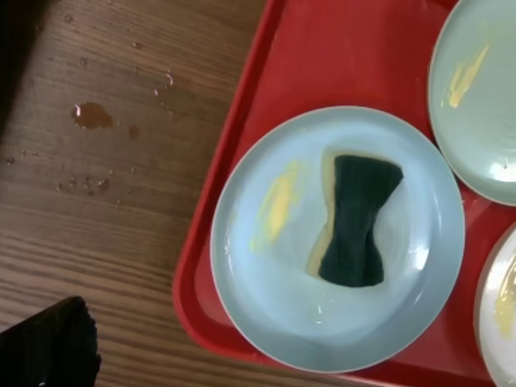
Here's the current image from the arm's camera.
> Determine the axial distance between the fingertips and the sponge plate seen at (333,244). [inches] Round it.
It's 8 inches.
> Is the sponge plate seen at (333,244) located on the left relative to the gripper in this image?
No.
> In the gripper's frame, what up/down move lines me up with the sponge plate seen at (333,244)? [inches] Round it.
Go 5 inches down.
